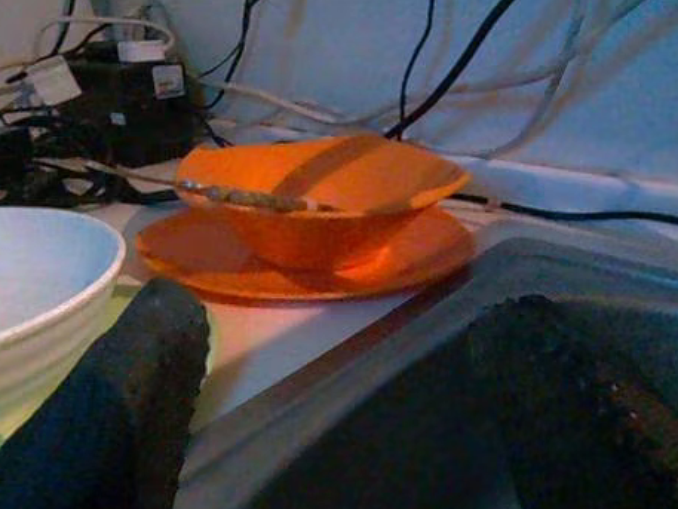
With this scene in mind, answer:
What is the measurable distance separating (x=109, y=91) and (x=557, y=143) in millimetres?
443

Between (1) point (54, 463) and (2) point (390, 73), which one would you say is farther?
(2) point (390, 73)

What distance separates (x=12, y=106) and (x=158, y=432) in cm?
76.4

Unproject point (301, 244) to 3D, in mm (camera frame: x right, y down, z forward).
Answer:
(-22, -6, 344)

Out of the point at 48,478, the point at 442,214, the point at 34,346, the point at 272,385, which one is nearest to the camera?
the point at 48,478

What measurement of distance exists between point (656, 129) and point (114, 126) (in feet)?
1.629

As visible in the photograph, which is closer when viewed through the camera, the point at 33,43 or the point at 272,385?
the point at 272,385

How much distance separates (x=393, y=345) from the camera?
30.1cm

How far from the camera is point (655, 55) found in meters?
0.379

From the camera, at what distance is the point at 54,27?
2.353 ft

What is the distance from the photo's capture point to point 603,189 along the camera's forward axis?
42.8 cm

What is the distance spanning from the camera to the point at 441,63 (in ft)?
1.533

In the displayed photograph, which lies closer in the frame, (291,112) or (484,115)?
(484,115)

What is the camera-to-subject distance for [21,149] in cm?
49.8

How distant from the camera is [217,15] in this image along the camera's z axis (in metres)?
0.623

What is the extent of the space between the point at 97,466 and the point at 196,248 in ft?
1.133

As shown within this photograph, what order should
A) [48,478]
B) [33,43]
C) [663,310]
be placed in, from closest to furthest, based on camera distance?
[48,478]
[663,310]
[33,43]

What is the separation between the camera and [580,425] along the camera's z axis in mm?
73

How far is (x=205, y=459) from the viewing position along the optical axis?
22.1 cm

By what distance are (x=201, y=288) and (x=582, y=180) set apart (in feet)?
0.926

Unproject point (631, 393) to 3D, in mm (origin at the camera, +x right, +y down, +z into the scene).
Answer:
(34, 16, 71)

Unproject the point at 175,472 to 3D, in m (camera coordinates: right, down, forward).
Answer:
(-0.023, 0.030, 0.080)
